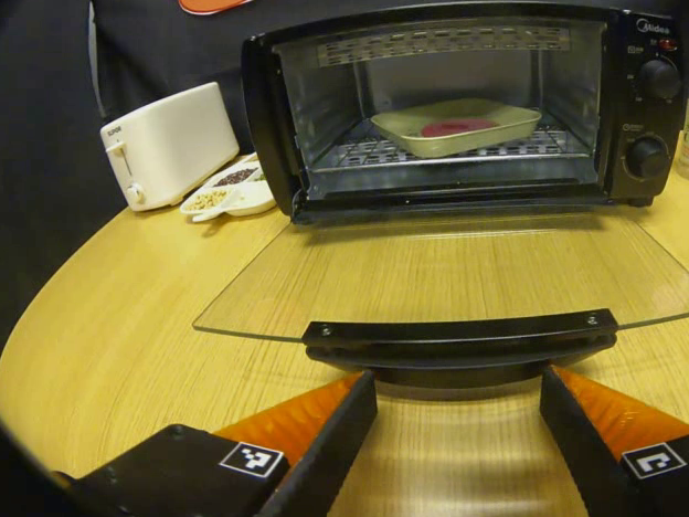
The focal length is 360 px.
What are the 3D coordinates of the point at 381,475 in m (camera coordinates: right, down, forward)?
(0.006, 0.108, 0.128)

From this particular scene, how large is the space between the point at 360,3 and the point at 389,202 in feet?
1.453

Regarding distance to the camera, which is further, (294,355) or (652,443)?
(294,355)

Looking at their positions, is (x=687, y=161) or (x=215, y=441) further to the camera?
(x=687, y=161)

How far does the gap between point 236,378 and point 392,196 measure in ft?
0.628

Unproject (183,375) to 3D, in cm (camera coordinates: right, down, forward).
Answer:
(-11.6, 8.8, 21.1)

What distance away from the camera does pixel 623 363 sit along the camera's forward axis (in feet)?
0.423

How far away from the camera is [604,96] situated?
0.168m

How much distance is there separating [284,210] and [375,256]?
3.95 inches

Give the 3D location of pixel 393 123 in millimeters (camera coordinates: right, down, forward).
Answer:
(43, -154, 330)

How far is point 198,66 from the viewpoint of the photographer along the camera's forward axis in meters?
0.562

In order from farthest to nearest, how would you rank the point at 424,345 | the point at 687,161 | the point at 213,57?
the point at 213,57 → the point at 687,161 → the point at 424,345

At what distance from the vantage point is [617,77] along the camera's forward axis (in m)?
0.152

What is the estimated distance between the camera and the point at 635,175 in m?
0.190

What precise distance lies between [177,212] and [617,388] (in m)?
0.507

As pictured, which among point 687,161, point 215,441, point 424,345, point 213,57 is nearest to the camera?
point 215,441

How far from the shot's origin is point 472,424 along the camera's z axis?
137mm

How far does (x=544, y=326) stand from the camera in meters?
0.120

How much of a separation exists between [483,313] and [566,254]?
8.4cm

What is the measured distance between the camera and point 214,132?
52.1 centimetres

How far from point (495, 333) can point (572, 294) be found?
94mm

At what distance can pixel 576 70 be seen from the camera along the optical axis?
0.199 metres

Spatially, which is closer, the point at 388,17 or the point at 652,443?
the point at 652,443
